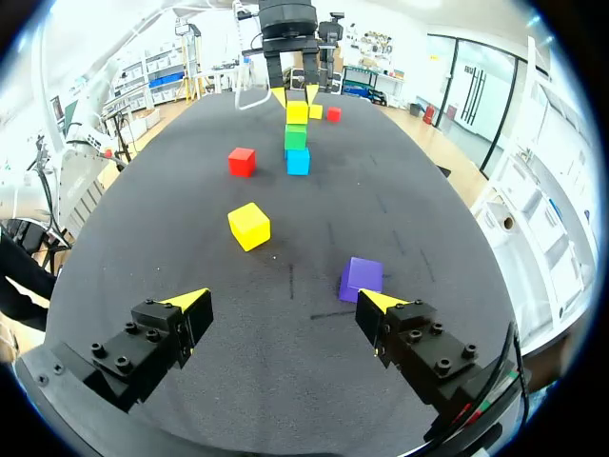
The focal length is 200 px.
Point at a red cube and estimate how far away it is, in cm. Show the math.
Location: (242, 159)
Edges: (228, 162), (255, 162)
Size in pixels = 255 − 228 = 27 px
Physical size ≈ 3.8 cm
Distance from the camera = focal length × physical size / size in pixels = 200 × 3.8 / 27 = 28.1 cm
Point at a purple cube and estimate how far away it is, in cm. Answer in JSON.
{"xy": [363, 273], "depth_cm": 15.1}
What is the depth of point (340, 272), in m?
0.185
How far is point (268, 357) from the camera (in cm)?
13.2
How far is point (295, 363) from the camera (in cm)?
12.9
